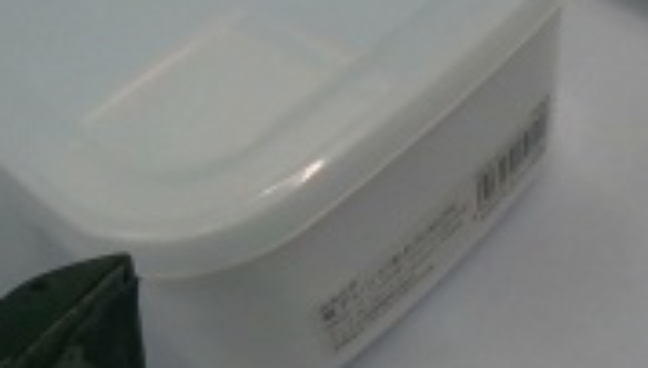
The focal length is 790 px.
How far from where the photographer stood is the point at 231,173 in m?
0.123

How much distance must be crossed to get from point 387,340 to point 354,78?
0.066 meters

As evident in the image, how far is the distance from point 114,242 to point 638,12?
16.4 cm

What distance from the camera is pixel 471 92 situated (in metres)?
0.139

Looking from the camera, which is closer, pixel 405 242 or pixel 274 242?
pixel 274 242

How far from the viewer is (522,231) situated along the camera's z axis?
0.181 metres

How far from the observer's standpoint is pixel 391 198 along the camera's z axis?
0.139 m

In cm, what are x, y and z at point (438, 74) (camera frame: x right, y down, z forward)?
(1.9, -1.8, 12.8)

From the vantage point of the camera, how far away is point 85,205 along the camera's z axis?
127 millimetres

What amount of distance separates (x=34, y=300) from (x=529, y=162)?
118 millimetres

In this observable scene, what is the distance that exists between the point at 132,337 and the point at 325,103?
0.054 metres

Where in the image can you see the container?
(209, 78)

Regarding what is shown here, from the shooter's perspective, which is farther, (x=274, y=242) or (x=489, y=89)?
(x=489, y=89)

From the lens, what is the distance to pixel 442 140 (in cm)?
14.2

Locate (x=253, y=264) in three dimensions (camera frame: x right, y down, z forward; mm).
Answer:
(-11, 13, 128)

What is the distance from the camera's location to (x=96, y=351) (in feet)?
0.264

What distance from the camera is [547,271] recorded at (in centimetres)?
17.2

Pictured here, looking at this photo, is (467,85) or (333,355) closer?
(467,85)
